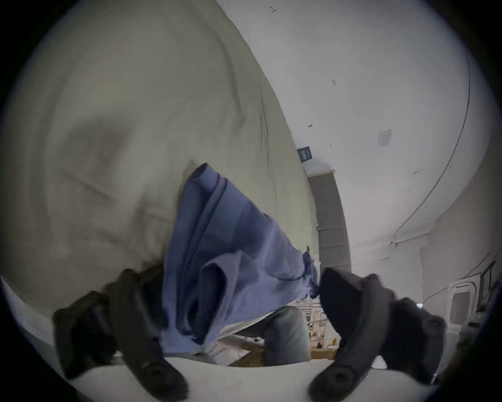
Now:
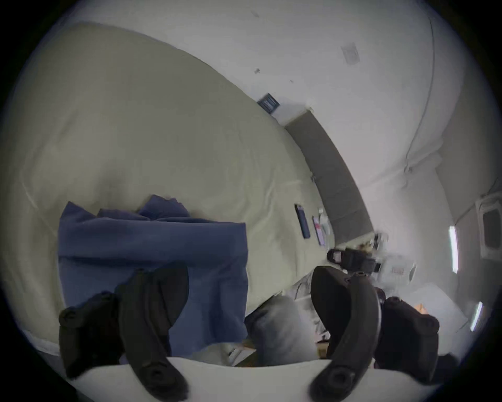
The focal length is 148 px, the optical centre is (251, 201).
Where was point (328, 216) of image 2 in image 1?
[321, 262]
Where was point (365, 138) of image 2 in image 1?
[366, 207]
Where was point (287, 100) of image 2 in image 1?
[319, 157]
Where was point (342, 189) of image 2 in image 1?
[337, 245]
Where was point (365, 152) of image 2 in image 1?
[362, 218]
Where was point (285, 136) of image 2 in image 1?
[307, 186]
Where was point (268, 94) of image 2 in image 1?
[308, 147]
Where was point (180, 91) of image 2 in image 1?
[278, 134]
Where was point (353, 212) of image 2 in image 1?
[339, 265]
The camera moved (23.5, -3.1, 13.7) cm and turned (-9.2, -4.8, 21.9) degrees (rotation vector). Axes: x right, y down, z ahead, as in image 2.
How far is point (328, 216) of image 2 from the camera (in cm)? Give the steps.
In image 1: (321, 262)
Lens distortion: too large to triangulate
Estimated depth ≈ 92.5 cm
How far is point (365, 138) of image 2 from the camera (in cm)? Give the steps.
In image 1: (366, 207)
Lens distortion: too large to triangulate
Estimated depth ≈ 172.3 cm
